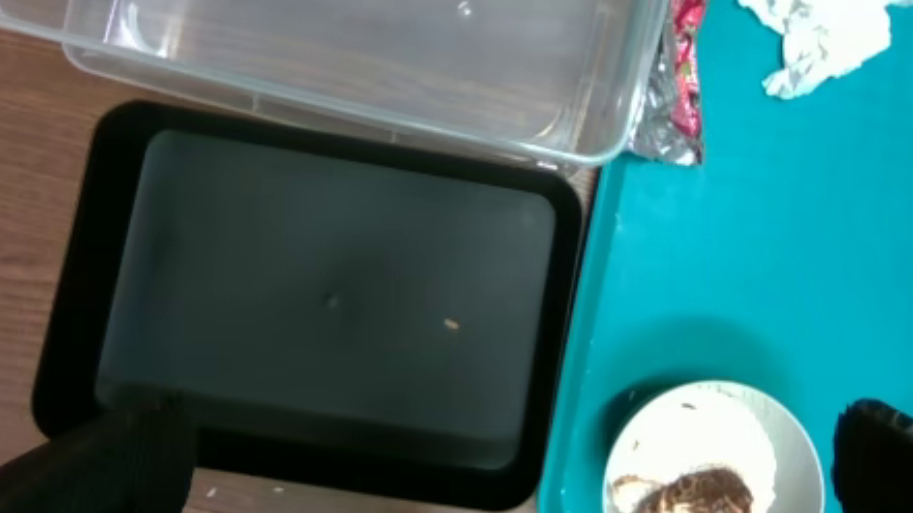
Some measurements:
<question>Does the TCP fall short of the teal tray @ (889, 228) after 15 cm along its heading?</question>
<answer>yes</answer>
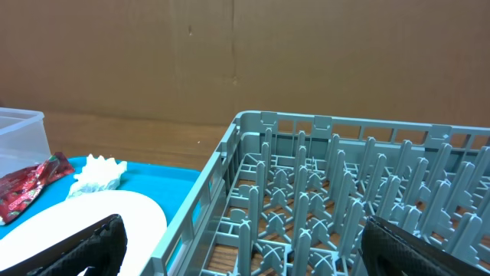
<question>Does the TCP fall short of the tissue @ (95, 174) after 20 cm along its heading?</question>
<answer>yes</answer>
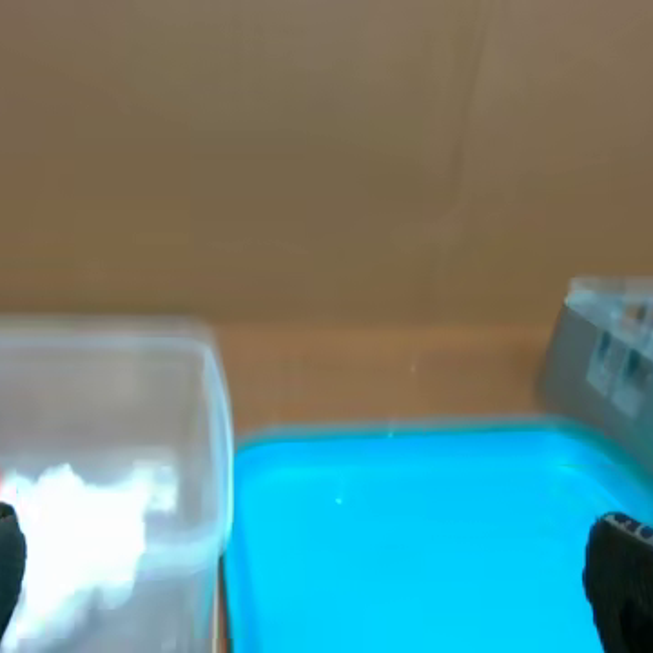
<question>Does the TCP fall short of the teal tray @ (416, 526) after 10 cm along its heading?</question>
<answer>yes</answer>
